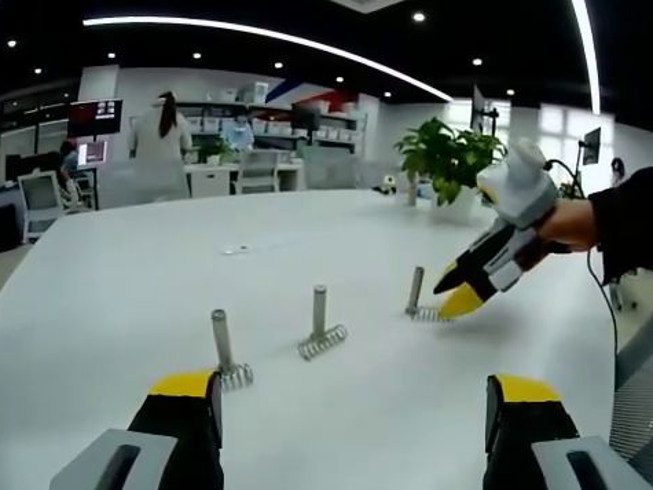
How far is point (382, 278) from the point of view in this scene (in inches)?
17.20

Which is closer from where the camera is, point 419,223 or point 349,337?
point 349,337

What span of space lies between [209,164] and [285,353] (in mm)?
3347

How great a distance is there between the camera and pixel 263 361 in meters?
0.24

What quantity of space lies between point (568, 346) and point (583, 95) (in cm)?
573.7

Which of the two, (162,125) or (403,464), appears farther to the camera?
(162,125)

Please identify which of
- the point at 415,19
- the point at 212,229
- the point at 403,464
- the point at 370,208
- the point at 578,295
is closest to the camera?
the point at 403,464

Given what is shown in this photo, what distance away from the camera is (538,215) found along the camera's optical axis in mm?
230

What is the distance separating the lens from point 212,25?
2616mm

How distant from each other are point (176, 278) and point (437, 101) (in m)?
6.63

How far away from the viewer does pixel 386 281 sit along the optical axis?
1.393 feet

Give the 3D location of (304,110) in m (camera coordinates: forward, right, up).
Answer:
(4.018, -0.368, 1.989)

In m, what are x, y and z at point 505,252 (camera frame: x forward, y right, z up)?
(0.257, 0.181, -0.008)

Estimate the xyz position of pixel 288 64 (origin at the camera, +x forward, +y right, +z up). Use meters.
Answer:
(5.186, -0.901, 3.729)

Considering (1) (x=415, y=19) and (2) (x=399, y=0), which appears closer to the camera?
(2) (x=399, y=0)

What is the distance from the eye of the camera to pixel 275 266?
0.46 m

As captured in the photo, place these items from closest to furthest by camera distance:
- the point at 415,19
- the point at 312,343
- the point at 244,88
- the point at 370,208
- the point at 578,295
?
the point at 312,343, the point at 578,295, the point at 370,208, the point at 415,19, the point at 244,88

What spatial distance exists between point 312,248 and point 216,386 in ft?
1.51

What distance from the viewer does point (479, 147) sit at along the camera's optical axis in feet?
2.47

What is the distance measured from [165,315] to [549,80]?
5464 mm

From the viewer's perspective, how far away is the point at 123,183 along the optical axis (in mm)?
951

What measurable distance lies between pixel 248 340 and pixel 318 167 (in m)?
2.27

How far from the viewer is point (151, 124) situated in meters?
1.85
